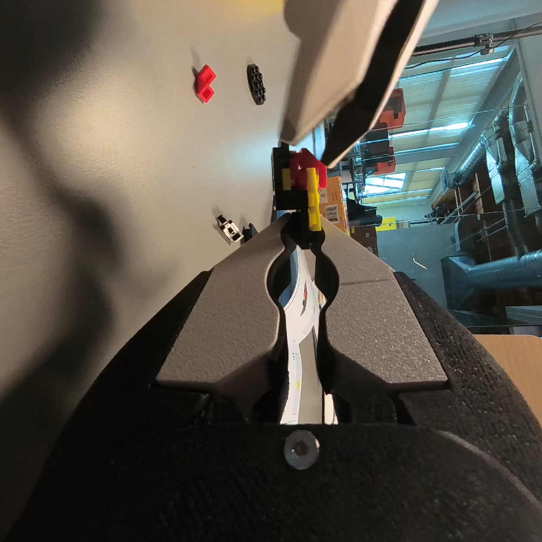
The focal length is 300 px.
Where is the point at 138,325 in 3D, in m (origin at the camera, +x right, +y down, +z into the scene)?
(-0.048, 0.019, 0.119)

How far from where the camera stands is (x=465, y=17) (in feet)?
7.87

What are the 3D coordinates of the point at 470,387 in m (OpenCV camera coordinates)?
(0.042, 0.024, 0.061)

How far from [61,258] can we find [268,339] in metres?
0.06

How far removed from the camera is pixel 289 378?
11.13 inches

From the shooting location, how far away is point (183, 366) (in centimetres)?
7.3

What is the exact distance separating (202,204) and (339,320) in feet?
0.36

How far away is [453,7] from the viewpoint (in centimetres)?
243.6

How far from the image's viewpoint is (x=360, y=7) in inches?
2.50

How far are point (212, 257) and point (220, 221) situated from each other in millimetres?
23

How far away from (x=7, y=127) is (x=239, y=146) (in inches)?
5.84

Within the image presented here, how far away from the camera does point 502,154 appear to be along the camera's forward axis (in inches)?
138.00

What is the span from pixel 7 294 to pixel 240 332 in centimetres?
5.6

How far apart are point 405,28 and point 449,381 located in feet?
0.40

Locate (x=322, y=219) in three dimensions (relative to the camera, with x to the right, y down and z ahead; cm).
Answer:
(2.2, -2.2, 12.0)

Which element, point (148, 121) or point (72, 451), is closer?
point (72, 451)

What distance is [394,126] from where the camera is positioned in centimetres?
377.9

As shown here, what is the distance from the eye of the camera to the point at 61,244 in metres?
0.09

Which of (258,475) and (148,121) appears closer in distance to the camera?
(258,475)

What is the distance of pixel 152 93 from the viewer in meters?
0.13
